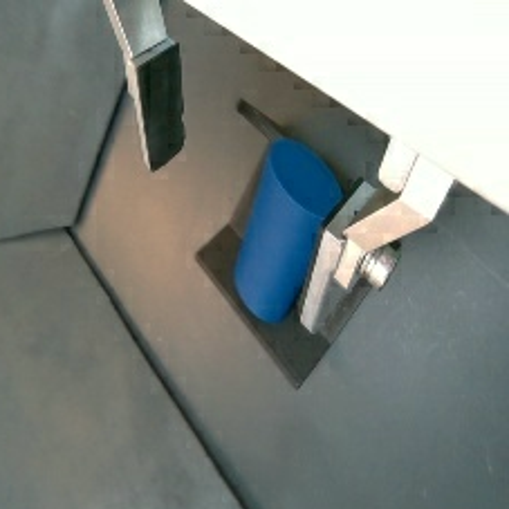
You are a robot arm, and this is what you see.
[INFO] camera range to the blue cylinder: 0.20 metres
